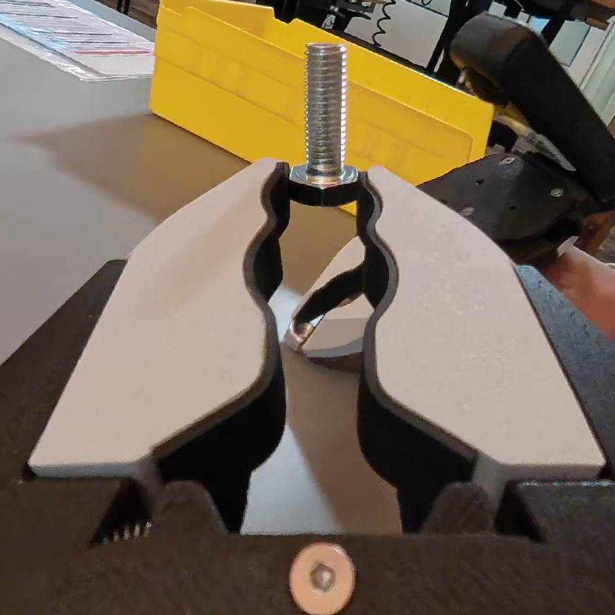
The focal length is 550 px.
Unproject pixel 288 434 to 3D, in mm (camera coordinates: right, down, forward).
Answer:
(-7, 50, 243)

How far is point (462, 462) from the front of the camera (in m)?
0.068

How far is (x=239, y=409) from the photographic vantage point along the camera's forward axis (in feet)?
0.242

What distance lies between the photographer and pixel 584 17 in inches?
57.34

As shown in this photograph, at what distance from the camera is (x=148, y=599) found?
0.181ft

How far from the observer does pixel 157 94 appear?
0.458 metres

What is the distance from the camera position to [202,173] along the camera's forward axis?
0.414 m

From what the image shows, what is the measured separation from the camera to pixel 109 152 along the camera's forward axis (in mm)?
390

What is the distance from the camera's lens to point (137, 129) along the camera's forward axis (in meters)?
0.440

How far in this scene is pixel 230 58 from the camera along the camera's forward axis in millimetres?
409
